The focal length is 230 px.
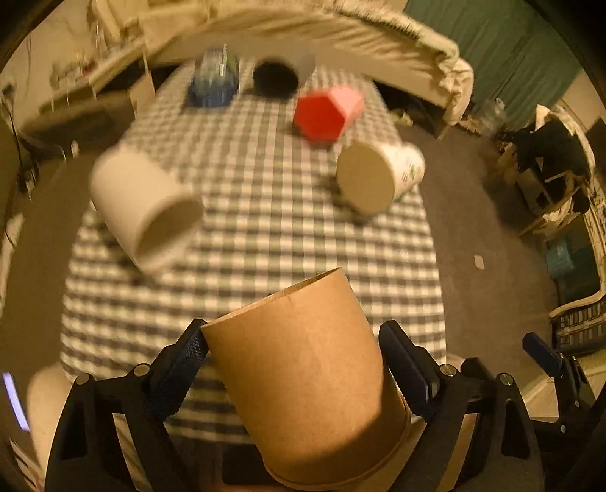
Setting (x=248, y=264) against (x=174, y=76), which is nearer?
(x=248, y=264)

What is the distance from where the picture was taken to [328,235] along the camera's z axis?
0.713 feet

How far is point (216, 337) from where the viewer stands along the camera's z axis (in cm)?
8.7

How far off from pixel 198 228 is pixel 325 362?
16.1cm

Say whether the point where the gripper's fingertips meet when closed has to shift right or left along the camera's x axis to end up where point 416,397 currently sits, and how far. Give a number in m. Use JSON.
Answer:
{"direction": "right", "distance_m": 0.046}

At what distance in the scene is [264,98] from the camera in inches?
11.16

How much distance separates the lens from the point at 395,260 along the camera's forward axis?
21.9 cm

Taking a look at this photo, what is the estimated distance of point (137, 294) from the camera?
0.167 m

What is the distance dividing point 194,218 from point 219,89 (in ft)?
0.624

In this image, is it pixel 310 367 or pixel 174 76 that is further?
pixel 174 76

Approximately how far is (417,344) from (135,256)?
0.251m

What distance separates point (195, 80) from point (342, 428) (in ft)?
1.139

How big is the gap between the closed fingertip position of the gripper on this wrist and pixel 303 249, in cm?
9.0

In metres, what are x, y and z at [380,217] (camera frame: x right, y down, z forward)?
(0.093, -0.045, 0.235)

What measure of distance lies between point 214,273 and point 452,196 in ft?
4.267

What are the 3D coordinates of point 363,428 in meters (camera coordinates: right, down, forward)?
(0.027, 0.066, 0.071)

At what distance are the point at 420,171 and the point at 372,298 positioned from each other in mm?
147

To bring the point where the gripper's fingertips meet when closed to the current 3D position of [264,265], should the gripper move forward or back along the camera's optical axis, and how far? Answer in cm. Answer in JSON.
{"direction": "forward", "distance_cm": 6.7}

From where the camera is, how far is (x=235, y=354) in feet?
0.268

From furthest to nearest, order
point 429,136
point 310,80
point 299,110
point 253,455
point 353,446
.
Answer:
1. point 429,136
2. point 310,80
3. point 299,110
4. point 253,455
5. point 353,446

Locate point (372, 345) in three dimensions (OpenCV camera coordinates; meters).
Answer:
(0.034, 0.037, 0.092)

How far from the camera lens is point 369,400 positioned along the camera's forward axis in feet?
0.253

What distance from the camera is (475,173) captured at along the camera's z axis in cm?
118.7

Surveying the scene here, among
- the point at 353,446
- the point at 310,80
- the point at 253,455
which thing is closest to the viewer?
the point at 353,446

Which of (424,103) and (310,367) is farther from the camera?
(424,103)

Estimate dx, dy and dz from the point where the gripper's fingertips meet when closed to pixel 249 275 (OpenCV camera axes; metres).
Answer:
(-0.037, -0.021, 0.062)

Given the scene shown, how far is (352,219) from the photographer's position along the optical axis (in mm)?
228
